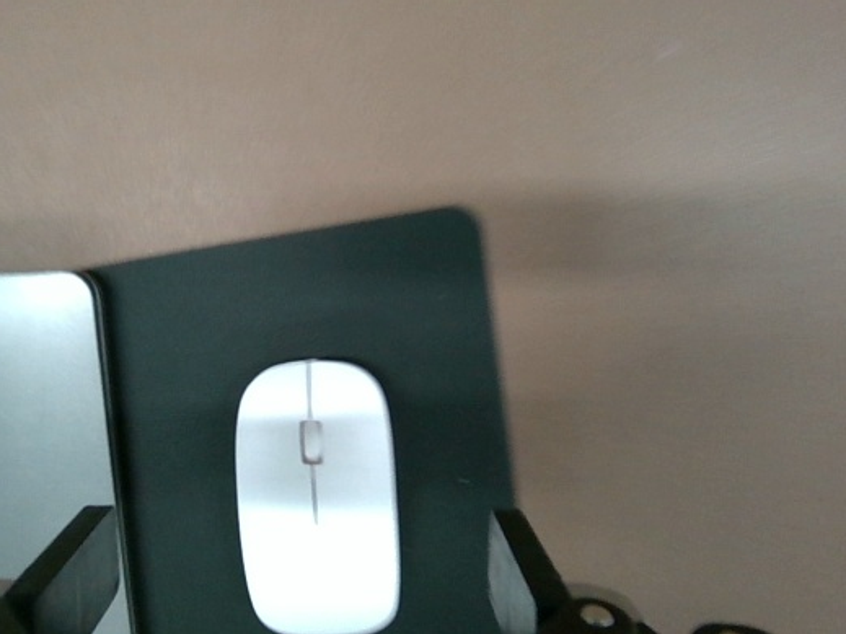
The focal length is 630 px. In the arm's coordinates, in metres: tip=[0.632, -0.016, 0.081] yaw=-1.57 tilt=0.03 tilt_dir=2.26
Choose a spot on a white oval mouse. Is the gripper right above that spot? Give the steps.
White oval mouse: at (313, 427)
Where the gripper would land: (319, 452)
Error right in the picture ≈ -0.002 m
Error up in the picture ≈ 0.009 m
Picture right, in the arm's axes = (cos(yaw), sin(yaw)) = (cos(-1.57), sin(-1.57)) = (0.001, -1.000)
Picture up, in the arm's axes = (-sin(yaw), cos(yaw)) = (1.000, 0.001)
Move = error right · picture right + error up · picture up = -0.002 · (0.001, -1.000) + 0.009 · (1.000, 0.001) = (0.009, 0.002) m
New position = tip + move = (0.632, -0.016) + (0.009, 0.002) = (0.641, -0.014) m
Distance to move = √(0.009² + 0.002²) = 0.009 m
Lined up (within 0.02 m)? 0.009 < 0.02, so yes
